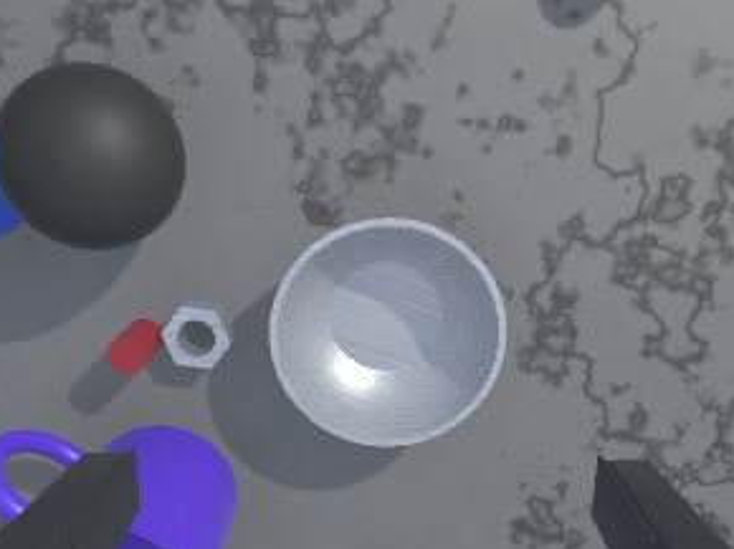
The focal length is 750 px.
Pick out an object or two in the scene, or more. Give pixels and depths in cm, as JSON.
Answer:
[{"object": "nut", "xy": [188, 350], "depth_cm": 32.3}, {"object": "ball", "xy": [87, 155], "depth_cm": 25.2}, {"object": "bowl", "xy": [388, 332], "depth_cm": 32.8}]

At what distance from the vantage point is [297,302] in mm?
310

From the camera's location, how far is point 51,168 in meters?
0.251

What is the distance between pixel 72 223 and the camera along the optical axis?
261 millimetres

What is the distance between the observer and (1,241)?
12.71 inches
